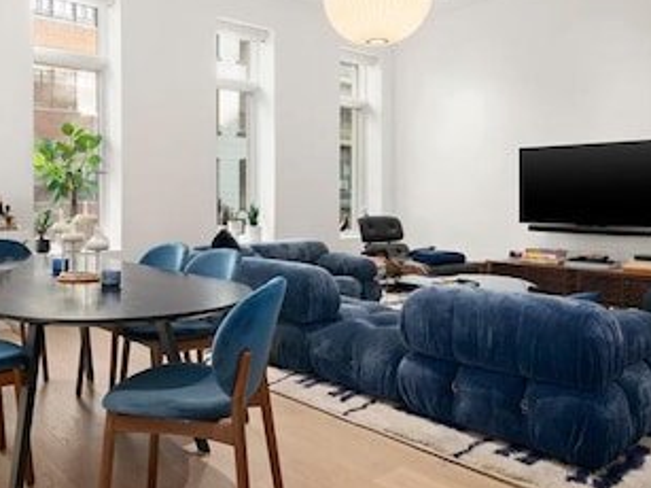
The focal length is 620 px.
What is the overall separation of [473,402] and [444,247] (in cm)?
511

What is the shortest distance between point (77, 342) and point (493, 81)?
17.4ft

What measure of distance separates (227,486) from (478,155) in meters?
5.84

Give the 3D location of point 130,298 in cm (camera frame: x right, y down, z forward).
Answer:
(-72, 20, 224)

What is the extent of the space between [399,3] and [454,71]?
174 inches

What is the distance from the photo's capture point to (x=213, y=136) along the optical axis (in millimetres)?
6184

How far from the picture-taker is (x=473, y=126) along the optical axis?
742cm

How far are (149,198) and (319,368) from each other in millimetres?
2934

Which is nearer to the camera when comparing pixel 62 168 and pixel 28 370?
pixel 28 370

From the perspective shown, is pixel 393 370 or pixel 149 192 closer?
pixel 393 370

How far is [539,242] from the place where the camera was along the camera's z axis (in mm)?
6879

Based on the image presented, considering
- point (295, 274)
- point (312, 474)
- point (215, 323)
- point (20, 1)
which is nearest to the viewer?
point (312, 474)

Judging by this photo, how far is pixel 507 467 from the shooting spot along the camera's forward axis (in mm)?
2541

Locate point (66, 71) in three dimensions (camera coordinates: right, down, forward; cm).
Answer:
(-237, -158, 537)

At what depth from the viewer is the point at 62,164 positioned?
5.10 metres

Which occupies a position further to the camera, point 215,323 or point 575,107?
point 575,107

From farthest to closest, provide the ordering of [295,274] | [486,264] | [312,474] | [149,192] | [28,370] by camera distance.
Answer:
[486,264] → [149,192] → [295,274] → [312,474] → [28,370]

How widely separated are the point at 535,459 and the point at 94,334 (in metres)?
3.51

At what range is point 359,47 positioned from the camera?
7.75 meters

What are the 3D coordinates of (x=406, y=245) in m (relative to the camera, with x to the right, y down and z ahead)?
(0.96, -0.01, 7.56)

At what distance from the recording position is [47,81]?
17.2 ft

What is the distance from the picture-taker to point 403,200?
822 cm

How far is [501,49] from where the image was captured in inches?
279
